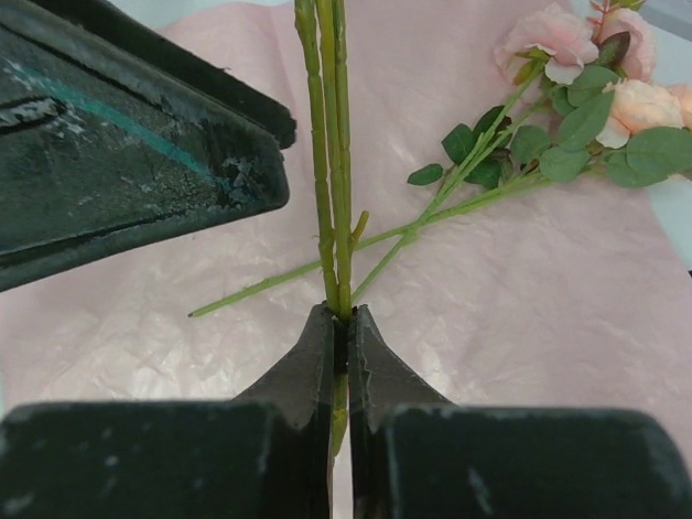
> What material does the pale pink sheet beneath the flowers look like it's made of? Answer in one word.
Paper
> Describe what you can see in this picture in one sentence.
My dark gripper is holding some green stems upright above a sheet of pale pink paper, where pink and peach flowers with green leaves are lying, and a worn dark object with a teal streak juts in from the upper left.
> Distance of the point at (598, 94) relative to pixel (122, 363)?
About 422 mm
